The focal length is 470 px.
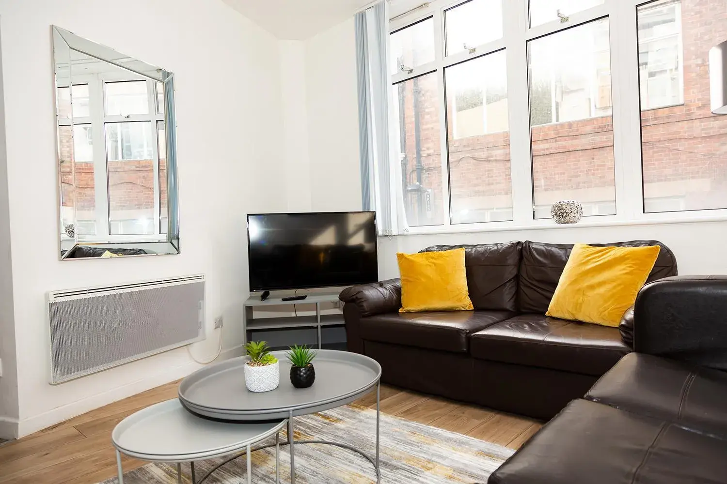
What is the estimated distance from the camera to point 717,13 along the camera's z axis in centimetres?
283

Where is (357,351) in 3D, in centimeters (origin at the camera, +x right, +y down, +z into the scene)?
(-4, 75, 321)

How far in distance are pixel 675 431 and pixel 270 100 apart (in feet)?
14.3

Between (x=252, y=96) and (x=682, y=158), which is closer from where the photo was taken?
(x=682, y=158)

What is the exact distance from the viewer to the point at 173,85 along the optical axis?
354cm

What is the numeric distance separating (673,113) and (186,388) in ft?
10.6

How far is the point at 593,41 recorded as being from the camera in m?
3.31

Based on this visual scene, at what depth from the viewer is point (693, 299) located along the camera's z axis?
1.63 m

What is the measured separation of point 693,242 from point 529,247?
926mm

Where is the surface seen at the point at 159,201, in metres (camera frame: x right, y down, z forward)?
(-1.48, -0.30, 3.40)

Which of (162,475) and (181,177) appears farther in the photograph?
(181,177)

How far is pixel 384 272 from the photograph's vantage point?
4355 mm

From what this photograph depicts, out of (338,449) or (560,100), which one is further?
(560,100)

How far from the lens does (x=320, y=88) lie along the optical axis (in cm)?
477

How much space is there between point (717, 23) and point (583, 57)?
771mm

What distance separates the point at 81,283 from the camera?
286cm

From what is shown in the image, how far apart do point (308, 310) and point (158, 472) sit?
2519 mm

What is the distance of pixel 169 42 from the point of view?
356 centimetres

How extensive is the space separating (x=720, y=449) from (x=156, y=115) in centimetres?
358

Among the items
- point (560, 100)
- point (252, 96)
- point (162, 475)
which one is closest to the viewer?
point (162, 475)

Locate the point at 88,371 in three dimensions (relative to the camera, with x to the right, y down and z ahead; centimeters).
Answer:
(-164, 77, 279)

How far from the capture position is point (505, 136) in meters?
3.80

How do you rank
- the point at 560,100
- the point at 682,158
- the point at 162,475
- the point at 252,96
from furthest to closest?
the point at 252,96
the point at 560,100
the point at 682,158
the point at 162,475
